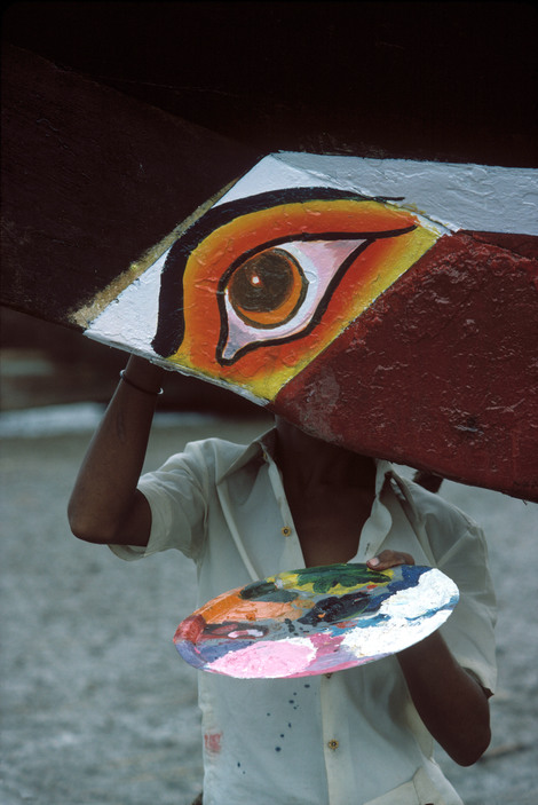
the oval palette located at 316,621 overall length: 0.33 meters
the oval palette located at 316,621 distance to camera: 1.60 meters
